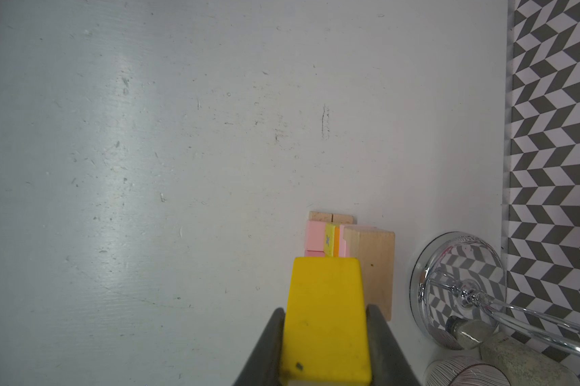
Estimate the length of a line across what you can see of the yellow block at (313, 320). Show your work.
Physical size ≈ 3.0 cm
Edge pixels: (285, 320), (365, 322)
Size in pixels = sqrt((365 - 285)^2 + (322 - 320)^2) = 80 px
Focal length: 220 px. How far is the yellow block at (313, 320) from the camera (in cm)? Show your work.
Distance from the camera = focal length * physical size / size in pixels = 220 * 3.0 / 80 = 8.2 cm
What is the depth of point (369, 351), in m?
0.08
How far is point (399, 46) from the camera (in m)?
0.31
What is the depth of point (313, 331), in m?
0.08
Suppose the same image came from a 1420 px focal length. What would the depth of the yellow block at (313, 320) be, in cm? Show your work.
Distance from the camera = focal length * physical size / size in pixels = 1420 * 3.0 / 80 = 53.2 cm
